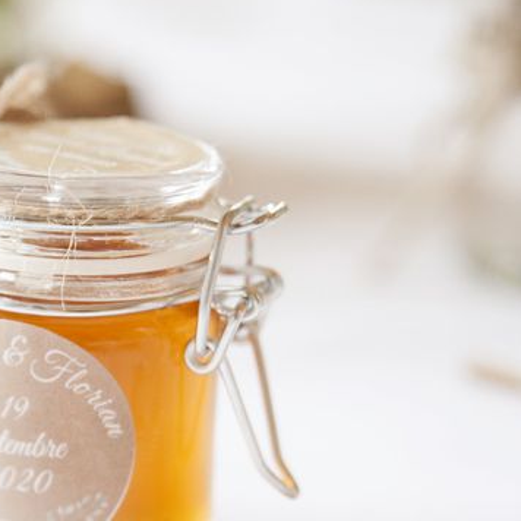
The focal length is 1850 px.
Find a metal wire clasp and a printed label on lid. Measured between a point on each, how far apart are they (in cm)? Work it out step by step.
Metal wire clasp: pixel (240, 325), depth: about 31.4 cm
Printed label on lid: pixel (85, 150), depth: about 32.0 cm
Difference across the image: about 4.0 cm
Depth difference = 32.0 - 31.4 = 0.6 cm
Straight-line distance = sqrt(difference across the image^2 + depth difference^2) = sqrt(4.0^2 + 0.6^2) = 4.0 cm
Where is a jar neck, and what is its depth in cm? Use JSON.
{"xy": [70, 261], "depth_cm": 30.1}
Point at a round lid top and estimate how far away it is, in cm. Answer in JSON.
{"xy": [79, 170], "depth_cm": 30.7}
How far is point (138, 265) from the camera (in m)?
0.30
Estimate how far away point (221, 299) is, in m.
0.32
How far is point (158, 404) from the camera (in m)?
0.31
